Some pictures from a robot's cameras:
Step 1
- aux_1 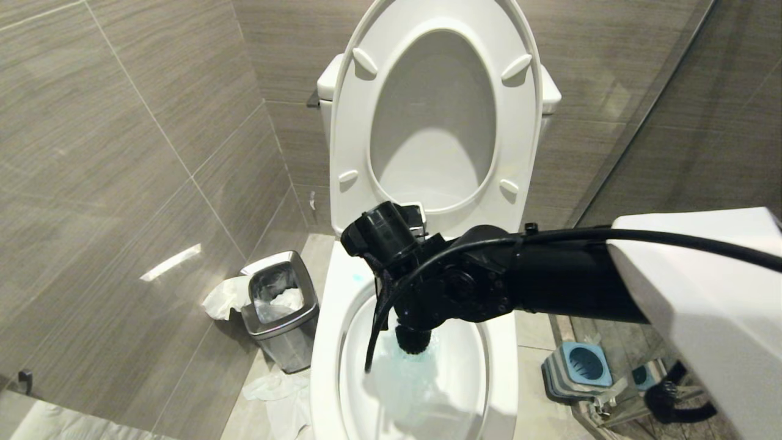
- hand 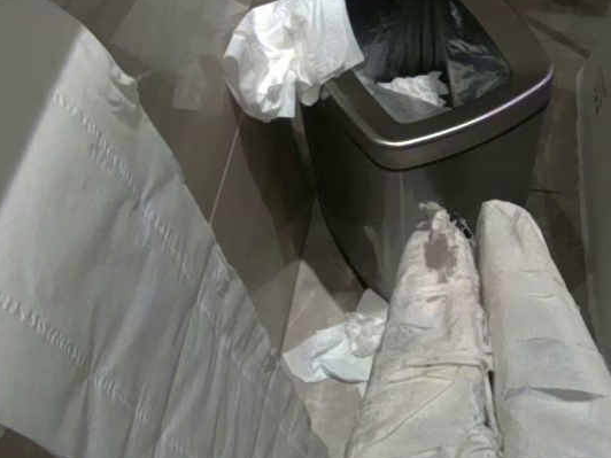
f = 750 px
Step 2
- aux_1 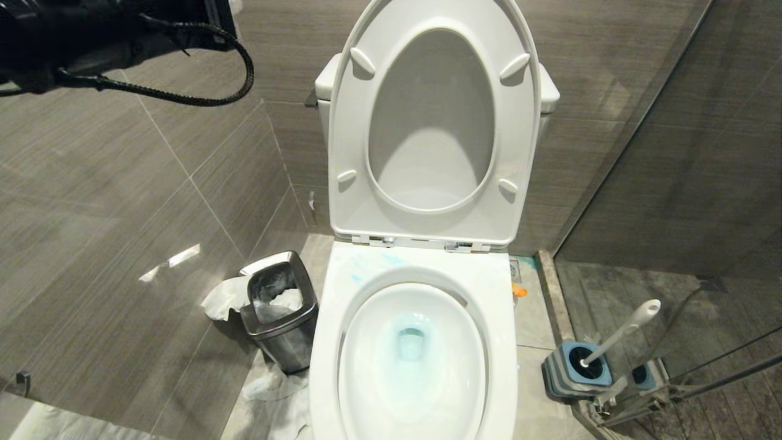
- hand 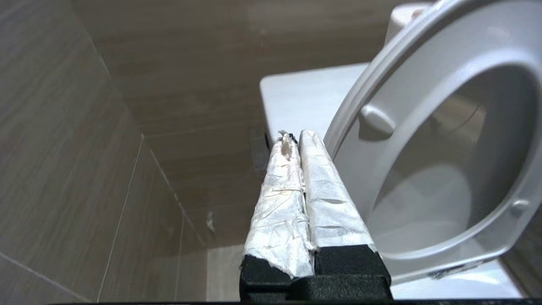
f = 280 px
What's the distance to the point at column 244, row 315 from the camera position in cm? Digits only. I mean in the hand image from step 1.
33
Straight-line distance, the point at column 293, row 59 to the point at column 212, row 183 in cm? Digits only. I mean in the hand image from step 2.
40
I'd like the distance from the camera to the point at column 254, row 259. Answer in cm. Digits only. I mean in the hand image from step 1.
69
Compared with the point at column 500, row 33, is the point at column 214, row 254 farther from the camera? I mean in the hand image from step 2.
Yes.
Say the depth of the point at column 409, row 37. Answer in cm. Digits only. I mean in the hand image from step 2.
23
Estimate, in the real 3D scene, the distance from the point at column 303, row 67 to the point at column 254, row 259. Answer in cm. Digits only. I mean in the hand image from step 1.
18
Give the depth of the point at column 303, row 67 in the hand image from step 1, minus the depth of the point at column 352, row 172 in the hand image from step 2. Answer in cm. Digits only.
30
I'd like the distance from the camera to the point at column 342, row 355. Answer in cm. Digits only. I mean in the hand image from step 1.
78
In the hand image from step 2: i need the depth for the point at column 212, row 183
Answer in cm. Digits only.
77
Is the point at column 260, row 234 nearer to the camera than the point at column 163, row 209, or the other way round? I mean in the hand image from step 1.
point at column 163, row 209
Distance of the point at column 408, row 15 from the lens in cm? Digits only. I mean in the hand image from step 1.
70
